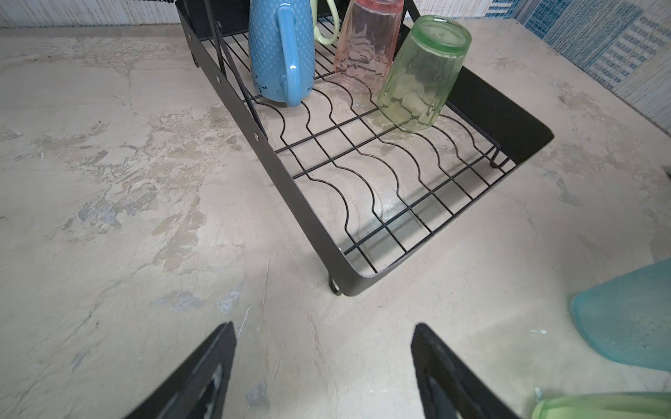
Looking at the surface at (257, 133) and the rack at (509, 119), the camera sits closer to the surface at (257, 133).
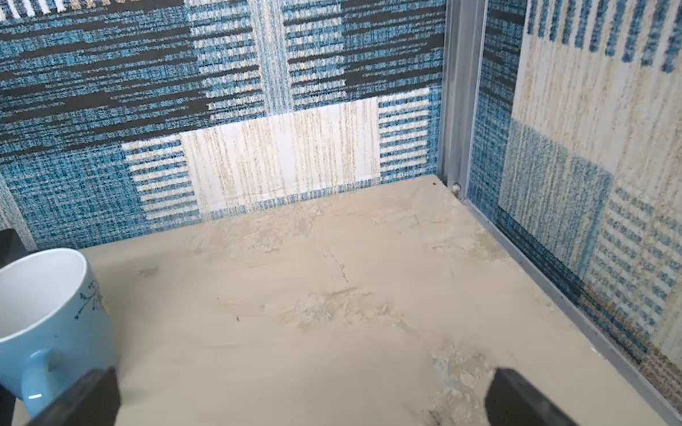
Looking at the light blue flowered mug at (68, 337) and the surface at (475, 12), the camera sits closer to the light blue flowered mug at (68, 337).
